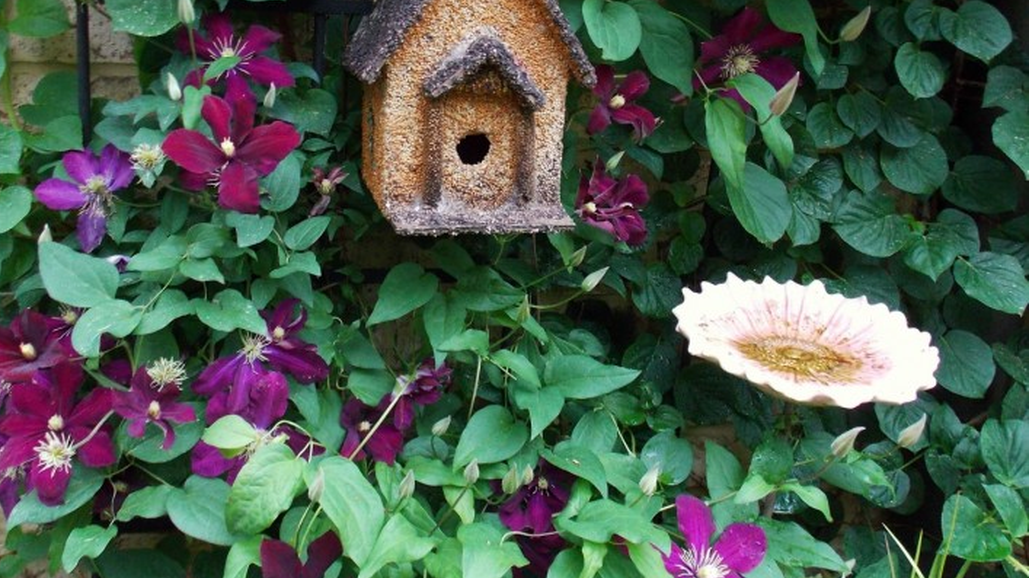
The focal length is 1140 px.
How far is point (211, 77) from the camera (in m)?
0.955
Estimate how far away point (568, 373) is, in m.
1.004
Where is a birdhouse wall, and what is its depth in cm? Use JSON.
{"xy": [501, 117], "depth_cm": 91.7}
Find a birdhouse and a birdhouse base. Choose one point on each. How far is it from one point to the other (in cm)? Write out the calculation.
Birdhouse: pixel (465, 69), depth ≈ 87.2 cm
Birdhouse base: pixel (478, 219), depth ≈ 90.1 cm
Difference across the image ≈ 11.8 cm
Depth difference = 90.1 - 87.2 = 2.9 cm
Straight-line distance = sqrt(difference across the image^2 + depth difference^2) = sqrt(11.8^2 + 2.9^2) = 12.2 cm
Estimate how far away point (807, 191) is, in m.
1.144
